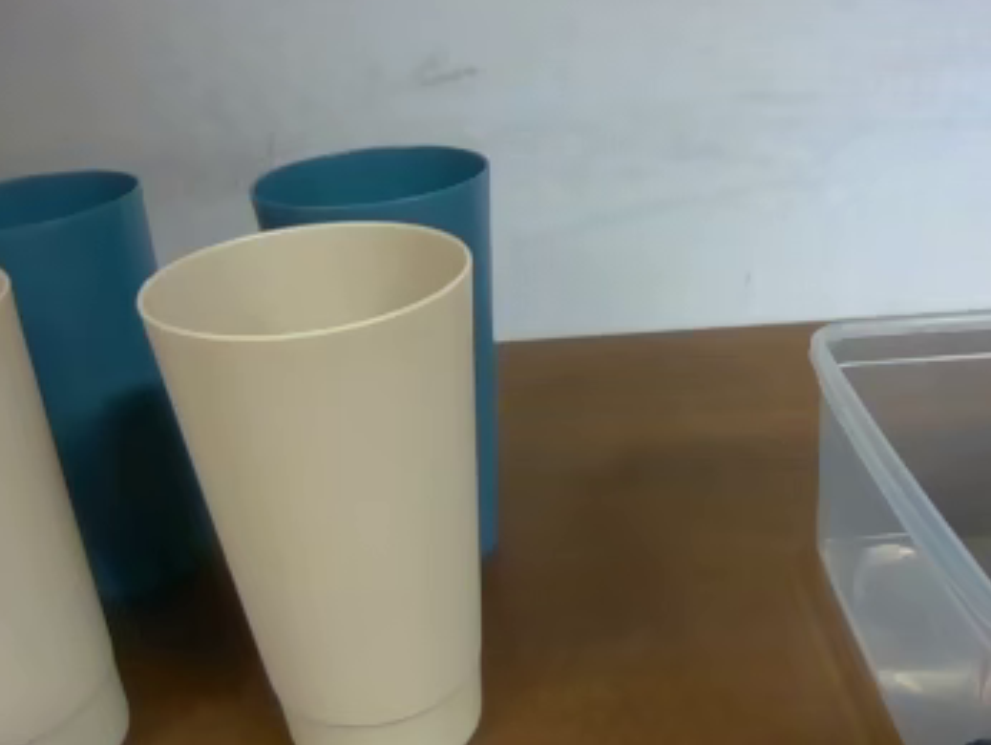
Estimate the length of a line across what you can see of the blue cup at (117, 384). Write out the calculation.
Physical size ≈ 17.3 cm
Endpoints: (0, 181), (209, 543)
Size in the image = sqrt((209 - 0)^2 + (543 - 181)^2) = 418 px
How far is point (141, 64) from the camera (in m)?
0.544
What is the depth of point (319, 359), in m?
0.216
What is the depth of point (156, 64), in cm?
54.4
